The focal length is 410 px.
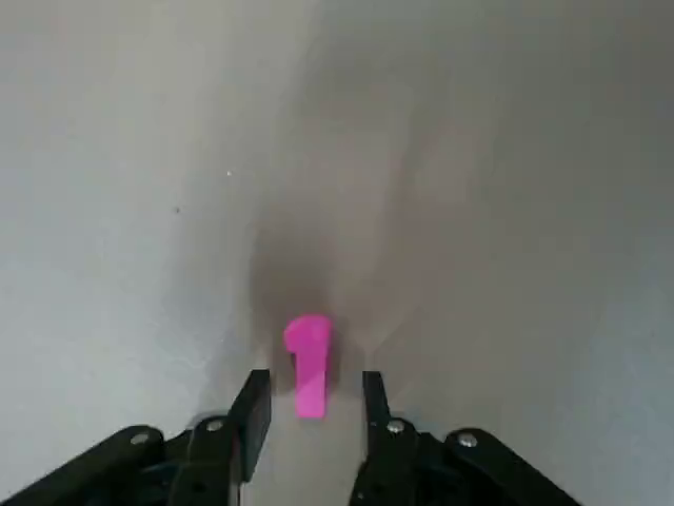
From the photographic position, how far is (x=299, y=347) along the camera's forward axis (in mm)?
150

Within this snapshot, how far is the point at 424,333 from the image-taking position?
157 mm

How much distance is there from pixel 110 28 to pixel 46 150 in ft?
0.166

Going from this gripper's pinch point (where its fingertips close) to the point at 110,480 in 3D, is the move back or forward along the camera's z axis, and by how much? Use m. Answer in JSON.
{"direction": "back", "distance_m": 0.065}

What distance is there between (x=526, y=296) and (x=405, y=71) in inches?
3.63

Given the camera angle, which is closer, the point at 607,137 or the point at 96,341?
the point at 607,137

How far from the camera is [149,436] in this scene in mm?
103

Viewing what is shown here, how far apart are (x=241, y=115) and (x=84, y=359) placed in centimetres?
12.0

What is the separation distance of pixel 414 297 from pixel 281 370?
6.0 centimetres

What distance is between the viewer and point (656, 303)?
14.9cm

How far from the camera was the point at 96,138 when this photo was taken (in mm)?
150

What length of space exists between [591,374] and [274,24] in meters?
0.174

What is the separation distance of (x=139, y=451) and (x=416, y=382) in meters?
0.101

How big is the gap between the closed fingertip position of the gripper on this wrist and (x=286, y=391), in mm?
16

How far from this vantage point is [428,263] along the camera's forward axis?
5.98 inches

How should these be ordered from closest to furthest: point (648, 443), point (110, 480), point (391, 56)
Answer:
point (110, 480), point (391, 56), point (648, 443)

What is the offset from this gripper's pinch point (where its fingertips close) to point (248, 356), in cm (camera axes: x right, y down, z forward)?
(-2.8, -1.1, 0.8)

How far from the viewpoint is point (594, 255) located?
0.483ft

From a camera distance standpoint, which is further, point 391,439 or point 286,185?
point 286,185

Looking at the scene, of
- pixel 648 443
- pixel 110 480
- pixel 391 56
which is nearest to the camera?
pixel 110 480

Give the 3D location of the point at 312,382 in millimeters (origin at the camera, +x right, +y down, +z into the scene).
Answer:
(-10, 46, 152)

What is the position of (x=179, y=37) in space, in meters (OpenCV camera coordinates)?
(-0.056, -0.077, 0.142)

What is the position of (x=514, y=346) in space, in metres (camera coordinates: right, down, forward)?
(0.067, 0.033, 0.156)

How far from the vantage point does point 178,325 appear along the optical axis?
0.535 feet

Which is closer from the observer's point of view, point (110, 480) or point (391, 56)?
point (110, 480)

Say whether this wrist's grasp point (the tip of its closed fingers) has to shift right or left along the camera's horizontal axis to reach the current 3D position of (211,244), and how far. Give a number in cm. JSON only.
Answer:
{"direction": "left", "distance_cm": 4.0}

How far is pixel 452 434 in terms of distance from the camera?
10.4 cm
